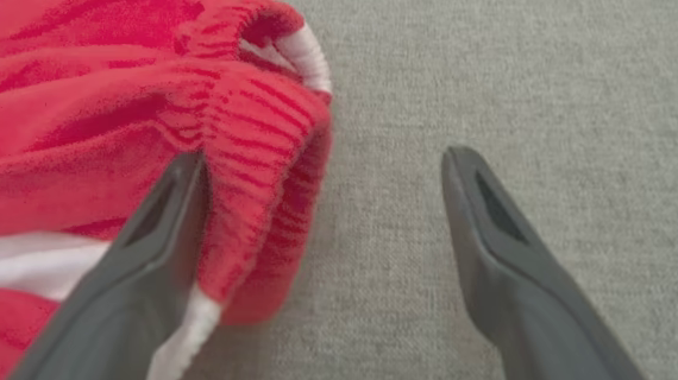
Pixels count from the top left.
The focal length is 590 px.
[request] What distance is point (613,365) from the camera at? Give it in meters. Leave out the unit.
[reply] 0.068
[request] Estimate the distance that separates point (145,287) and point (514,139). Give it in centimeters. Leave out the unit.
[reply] 11.7
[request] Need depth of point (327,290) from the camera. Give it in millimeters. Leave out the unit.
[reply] 140
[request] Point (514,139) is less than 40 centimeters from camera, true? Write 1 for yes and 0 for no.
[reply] 1
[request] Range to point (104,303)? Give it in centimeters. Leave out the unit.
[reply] 7.7
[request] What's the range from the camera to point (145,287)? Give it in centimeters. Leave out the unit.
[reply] 8.2
